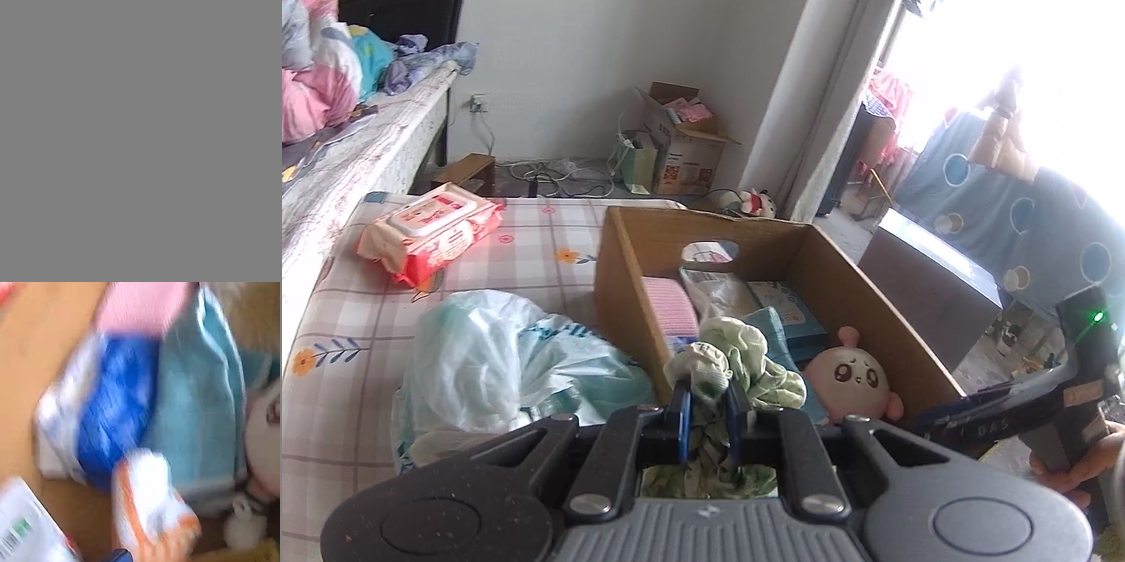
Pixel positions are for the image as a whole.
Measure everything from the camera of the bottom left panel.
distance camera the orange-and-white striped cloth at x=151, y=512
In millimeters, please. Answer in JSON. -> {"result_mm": 233}
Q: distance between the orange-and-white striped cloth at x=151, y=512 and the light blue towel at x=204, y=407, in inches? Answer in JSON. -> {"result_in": 3.3}
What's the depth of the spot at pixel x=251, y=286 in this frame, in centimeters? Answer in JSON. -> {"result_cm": 34.0}
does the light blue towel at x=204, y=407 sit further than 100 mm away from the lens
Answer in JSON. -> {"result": true}
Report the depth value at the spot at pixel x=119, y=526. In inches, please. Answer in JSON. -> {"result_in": 9.2}
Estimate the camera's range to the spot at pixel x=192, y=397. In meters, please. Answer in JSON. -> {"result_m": 0.278}
